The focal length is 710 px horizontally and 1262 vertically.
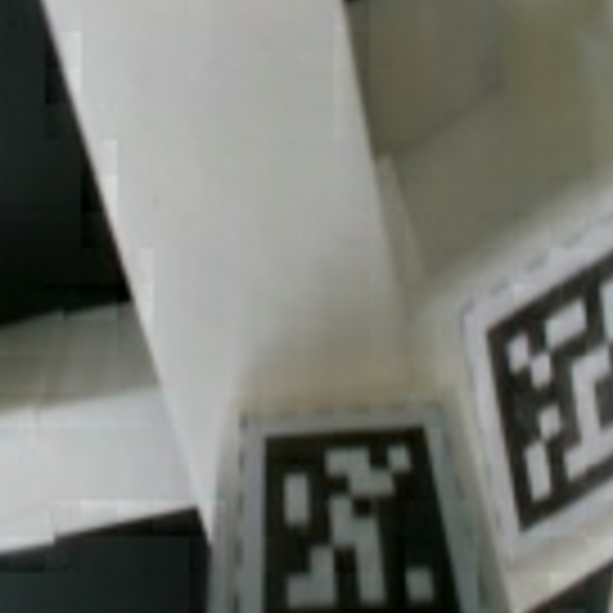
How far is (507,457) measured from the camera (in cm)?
9.8

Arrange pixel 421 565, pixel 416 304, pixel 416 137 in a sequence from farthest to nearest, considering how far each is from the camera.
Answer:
pixel 416 137, pixel 416 304, pixel 421 565

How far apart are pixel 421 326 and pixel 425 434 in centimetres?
1.1

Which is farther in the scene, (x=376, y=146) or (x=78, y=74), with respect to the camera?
(x=376, y=146)

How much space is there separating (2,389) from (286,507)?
0.414ft

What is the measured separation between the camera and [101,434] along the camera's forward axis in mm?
171

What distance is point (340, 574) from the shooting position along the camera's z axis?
6.8 cm

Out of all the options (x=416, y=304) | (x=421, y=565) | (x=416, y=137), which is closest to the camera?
(x=421, y=565)

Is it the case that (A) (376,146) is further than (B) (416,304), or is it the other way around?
(A) (376,146)

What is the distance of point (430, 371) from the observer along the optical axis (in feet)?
0.30

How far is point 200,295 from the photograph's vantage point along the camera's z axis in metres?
0.09

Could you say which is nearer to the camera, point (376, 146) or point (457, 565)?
point (457, 565)

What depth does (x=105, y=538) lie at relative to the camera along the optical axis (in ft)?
0.69

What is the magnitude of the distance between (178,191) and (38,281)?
0.399 feet

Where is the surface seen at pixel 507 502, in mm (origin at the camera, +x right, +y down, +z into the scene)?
(28, 15, 100)

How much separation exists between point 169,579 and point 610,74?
154mm

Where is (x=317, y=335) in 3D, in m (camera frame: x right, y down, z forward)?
(0.001, 0.002, 0.090)

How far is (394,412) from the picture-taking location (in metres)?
0.09

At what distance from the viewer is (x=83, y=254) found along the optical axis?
19.1 centimetres

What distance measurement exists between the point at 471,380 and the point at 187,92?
4.3 centimetres

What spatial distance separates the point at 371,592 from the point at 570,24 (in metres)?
0.13

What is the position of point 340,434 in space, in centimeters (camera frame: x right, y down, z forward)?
(0.4, 0.9, 8.6)

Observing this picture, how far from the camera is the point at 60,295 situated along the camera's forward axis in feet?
0.63
